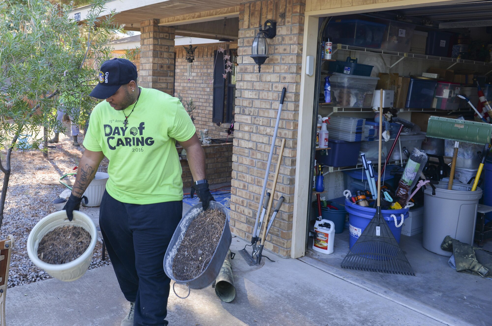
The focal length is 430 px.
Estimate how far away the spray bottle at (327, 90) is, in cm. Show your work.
Edge pixels: (327, 75), (327, 102)
Actual span ≈ 30.1 cm
Span in the image = 102 − 75 = 27 px
Distance = focal length × actual span ÷ span in the image = 430 × 30.1 ÷ 27 = 479.4 cm
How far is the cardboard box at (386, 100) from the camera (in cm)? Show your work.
Edge pixels: (372, 99), (393, 99)
Actual span ≈ 26.0 cm
Span in the image = 393 − 372 = 21 px
Distance = focal length × actual span ÷ span in the image = 430 × 26.0 ÷ 21 = 532.4 cm
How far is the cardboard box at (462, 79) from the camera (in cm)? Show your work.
Edge pixels: (453, 78), (473, 79)
Actual span ≈ 29.7 cm
Span in the image = √((473 − 453)² + (79 − 78)²) = 20 px
Distance = focal length × actual span ÷ span in the image = 430 × 29.7 ÷ 20 = 638.5 cm
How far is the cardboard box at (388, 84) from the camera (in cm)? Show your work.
Edge pixels: (377, 80), (397, 84)
Actual span ≈ 25.2 cm
Span in the image = √((397 − 377)² + (84 − 80)²) = 20 px
Distance = focal length × actual span ÷ span in the image = 430 × 25.2 ÷ 20 = 541.8 cm
